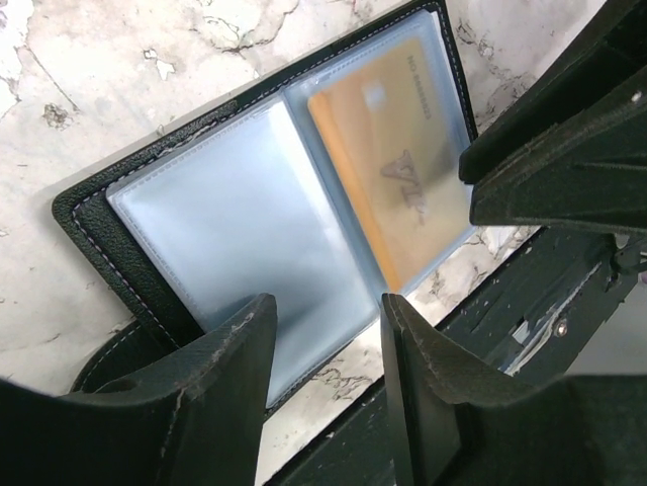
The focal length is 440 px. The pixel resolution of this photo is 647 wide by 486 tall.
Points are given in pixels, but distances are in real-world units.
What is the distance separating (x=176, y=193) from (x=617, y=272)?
0.35 m

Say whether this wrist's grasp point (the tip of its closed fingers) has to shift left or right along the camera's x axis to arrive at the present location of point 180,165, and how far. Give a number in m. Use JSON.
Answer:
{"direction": "left", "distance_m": 0.043}

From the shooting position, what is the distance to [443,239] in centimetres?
19.2

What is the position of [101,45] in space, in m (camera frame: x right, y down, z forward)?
(-0.057, -0.051, 0.116)

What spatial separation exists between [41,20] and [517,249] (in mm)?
244

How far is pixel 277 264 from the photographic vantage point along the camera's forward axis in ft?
0.49

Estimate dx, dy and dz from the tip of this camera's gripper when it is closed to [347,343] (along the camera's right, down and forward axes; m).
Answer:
(0.007, 0.020, 0.027)

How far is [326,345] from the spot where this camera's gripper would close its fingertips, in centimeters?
2.7

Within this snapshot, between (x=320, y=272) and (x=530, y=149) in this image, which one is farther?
(x=320, y=272)

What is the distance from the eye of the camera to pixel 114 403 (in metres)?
0.06

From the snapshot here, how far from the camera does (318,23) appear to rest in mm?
150

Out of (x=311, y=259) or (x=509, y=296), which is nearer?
(x=311, y=259)

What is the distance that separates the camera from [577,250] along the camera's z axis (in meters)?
0.29

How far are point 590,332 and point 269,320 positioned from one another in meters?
0.30

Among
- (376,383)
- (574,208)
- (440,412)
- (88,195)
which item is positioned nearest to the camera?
(440,412)

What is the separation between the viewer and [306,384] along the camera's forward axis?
0.17m

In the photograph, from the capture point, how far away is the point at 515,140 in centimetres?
15.4

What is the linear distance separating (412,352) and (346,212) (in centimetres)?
7.6

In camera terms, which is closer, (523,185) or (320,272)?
(523,185)

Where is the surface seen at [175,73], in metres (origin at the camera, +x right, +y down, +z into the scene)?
(-0.042, -0.048, 0.127)

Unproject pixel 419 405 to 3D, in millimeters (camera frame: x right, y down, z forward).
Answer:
(19, 33, 86)

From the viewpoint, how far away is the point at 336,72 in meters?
0.15

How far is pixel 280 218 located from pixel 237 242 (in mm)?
17

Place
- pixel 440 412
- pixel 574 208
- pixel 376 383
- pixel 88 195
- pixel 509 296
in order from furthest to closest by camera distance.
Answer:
pixel 509 296 > pixel 376 383 > pixel 574 208 > pixel 88 195 > pixel 440 412

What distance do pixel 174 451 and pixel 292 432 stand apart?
4.69 inches

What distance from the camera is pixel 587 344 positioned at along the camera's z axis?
33.2cm

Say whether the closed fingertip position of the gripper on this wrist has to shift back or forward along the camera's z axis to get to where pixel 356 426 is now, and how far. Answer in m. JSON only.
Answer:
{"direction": "forward", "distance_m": 0.049}
